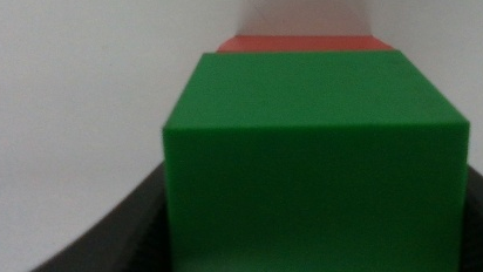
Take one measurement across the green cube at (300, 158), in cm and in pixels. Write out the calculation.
Physical size: about 5.8 cm
Endpoints: (164, 158), (467, 158)
Size in the image = 467 - 164 = 303 px
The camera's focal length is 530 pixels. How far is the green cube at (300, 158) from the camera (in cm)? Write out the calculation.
Distance from the camera = focal length * physical size / size in the image = 530 * 5.8 / 303 = 10.1 cm
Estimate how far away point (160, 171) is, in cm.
11.2
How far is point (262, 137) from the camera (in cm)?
9.1
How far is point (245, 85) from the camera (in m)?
0.12
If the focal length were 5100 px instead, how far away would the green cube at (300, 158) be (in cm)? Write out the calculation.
Distance from the camera = focal length * physical size / size in the image = 5100 * 5.8 / 303 = 97.6 cm
